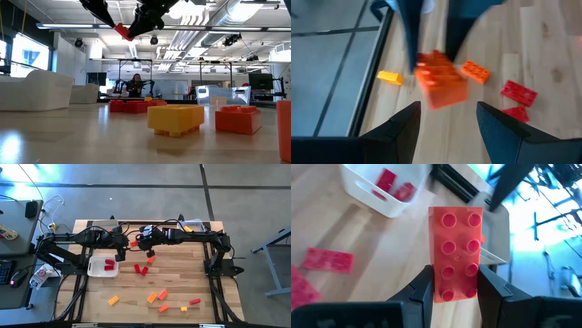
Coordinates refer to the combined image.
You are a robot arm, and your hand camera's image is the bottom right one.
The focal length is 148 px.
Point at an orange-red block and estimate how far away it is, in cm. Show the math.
Location: (455, 259)
Endpoints: (455, 206), (455, 300)
Size in pixels = 300 - 206 = 94 px
True size: about 6.1 cm
Depth = focal length * true size / size in pixels = 148 * 6.1 / 94 = 9.6 cm
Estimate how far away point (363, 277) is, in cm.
27.1
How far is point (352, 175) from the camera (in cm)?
24.3
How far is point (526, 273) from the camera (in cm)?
219.1
